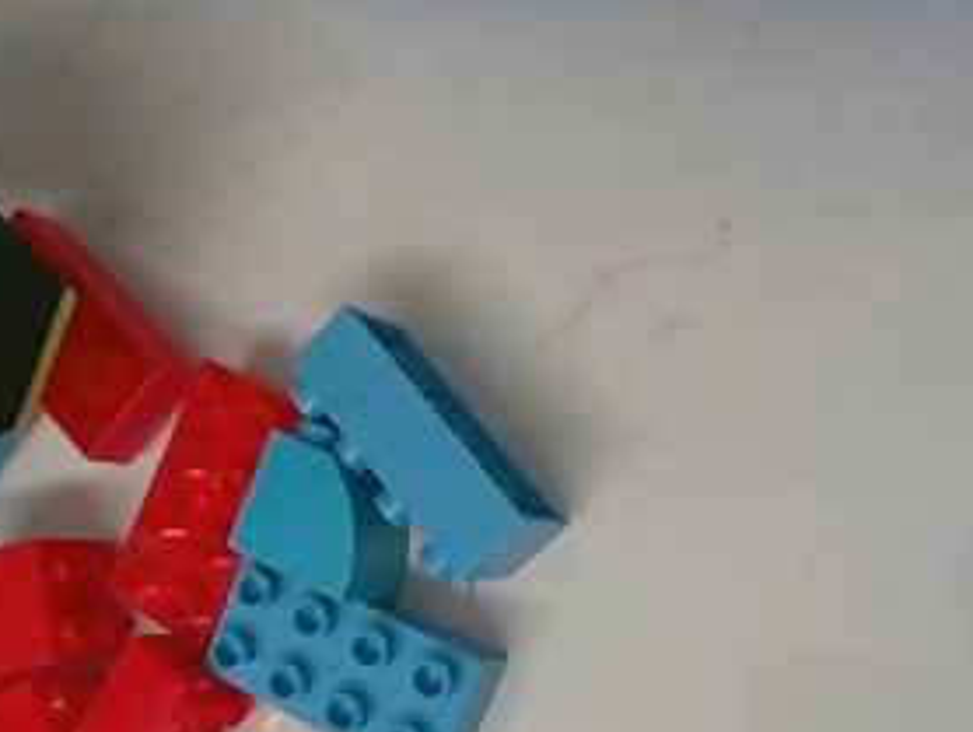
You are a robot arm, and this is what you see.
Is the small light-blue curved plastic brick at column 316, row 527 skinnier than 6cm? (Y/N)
Y
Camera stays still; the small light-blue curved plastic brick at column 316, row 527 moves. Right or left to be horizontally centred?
Right
